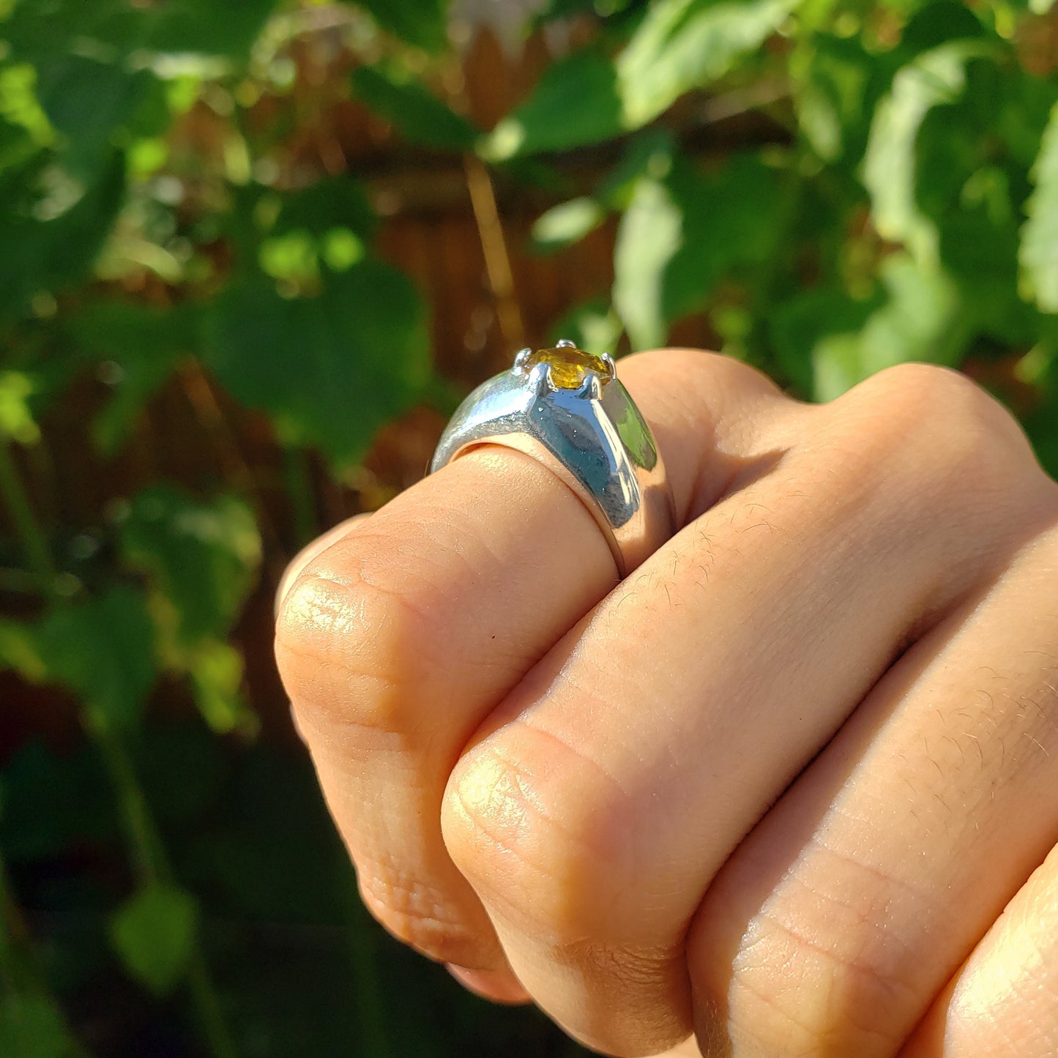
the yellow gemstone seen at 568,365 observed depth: 13.6 cm
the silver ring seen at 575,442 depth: 13.0 cm
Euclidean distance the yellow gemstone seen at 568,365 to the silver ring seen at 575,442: 0.9 cm
